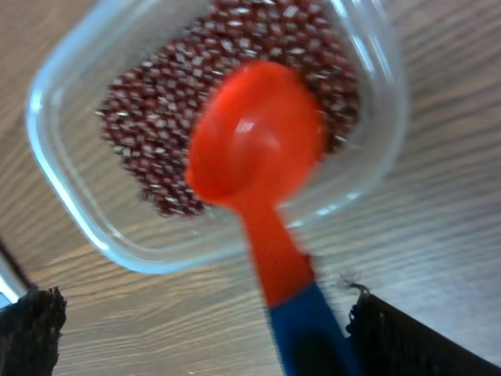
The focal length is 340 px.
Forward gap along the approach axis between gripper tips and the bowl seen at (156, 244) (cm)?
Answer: 14
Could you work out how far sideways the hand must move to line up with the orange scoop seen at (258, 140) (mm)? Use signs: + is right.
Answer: 19
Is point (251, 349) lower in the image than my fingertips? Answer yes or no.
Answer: yes
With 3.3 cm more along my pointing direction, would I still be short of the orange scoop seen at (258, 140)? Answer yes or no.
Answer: yes
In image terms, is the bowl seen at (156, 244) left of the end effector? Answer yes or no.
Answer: yes
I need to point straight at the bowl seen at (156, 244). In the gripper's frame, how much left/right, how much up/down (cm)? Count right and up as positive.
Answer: -4, -8
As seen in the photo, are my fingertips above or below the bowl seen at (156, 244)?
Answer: below
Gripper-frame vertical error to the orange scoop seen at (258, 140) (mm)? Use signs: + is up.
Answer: 31
